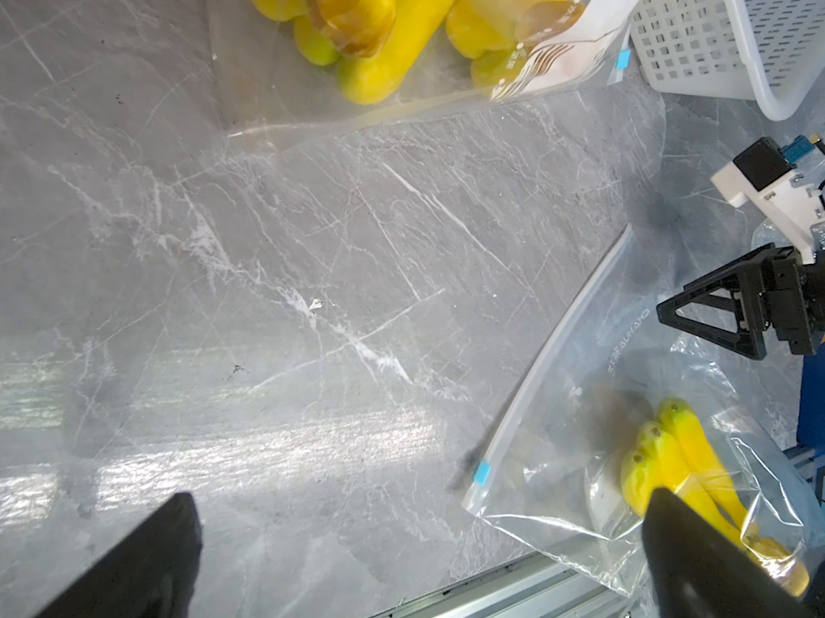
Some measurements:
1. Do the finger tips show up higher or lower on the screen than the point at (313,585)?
higher
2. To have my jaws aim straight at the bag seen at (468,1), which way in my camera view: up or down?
up
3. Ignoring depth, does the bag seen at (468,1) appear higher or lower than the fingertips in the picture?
higher
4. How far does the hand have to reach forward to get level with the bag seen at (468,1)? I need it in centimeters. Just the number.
17
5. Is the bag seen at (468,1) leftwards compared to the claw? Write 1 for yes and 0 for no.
0
